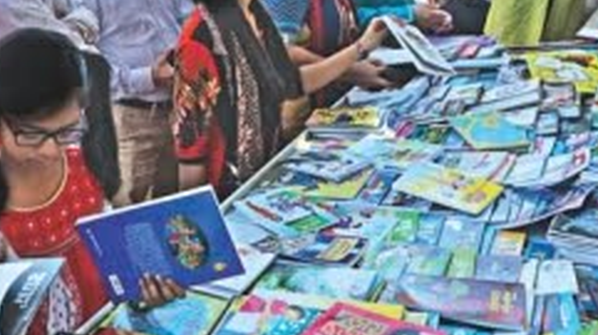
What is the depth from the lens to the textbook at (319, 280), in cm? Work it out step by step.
Opposite edges: (262, 275), (383, 285)
Physical size across the line of sight ≈ 22.6 cm
Size in the image = √((383 - 262)² + (285 - 275)²) = 121 px
Focal length ≈ 920 px
Depth = focal length × physical size / size in the image = 920 × 22.6 / 121 = 171.8 cm
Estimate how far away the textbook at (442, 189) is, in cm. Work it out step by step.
Opposite edges: (402, 174), (495, 200)
Physical size across the line of sight ≈ 21.6 cm
Size in the image = √((495 - 402)² + (200 - 174)²) = 97 px
Depth = focal length × physical size / size in the image = 920 × 21.6 / 97 = 204.9 cm
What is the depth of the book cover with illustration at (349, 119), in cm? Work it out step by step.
Opposite edges: (309, 117), (382, 117)
Physical size across the line of sight ≈ 20.6 cm
Size in the image = 382 - 309 = 73 px
Depth = focal length × physical size / size in the image = 920 × 20.6 / 73 = 259.6 cm
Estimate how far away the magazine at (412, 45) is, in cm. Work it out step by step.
Opposite edges: (392, 16), (441, 75)
Physical size across the line of sight ≈ 24.5 cm
Size in the image = √((441 - 392)² + (75 - 16)²) = 77 px
Depth = focal length × physical size / size in the image = 920 × 24.5 / 77 = 292.7 cm
